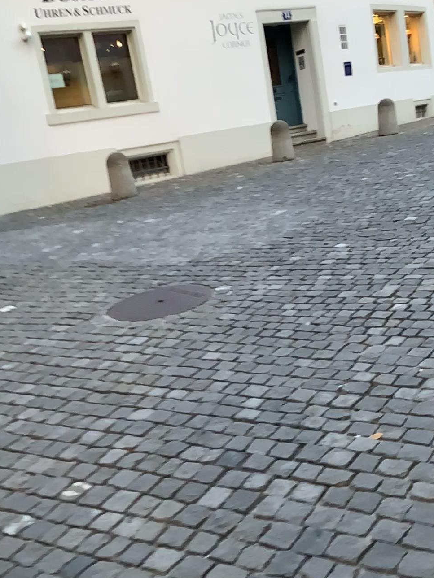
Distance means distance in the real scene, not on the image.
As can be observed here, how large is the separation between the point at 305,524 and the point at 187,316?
7.91 ft

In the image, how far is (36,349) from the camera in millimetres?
4493

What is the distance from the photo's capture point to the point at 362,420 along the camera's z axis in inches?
110

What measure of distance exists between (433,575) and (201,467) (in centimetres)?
103

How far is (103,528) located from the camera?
245 cm

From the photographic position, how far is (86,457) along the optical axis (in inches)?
117

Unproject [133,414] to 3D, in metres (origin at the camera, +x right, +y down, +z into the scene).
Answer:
(-0.38, 0.58, 3.33)

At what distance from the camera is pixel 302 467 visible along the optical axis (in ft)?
8.38

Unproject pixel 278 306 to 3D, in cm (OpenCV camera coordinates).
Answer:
(38, 11, 436)

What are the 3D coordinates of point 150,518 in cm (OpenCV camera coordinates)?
(-22, 78, 245)

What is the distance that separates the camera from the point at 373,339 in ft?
11.6

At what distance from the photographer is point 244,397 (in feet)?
10.7

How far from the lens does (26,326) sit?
5015 mm

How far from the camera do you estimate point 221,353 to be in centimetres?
382
